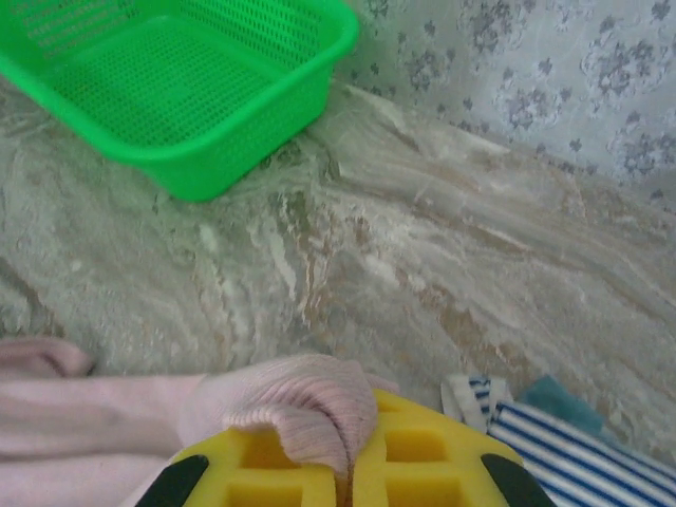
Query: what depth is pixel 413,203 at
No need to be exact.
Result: 15 inches
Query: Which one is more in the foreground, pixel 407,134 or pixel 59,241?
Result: pixel 59,241
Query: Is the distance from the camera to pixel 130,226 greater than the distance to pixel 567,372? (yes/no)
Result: yes
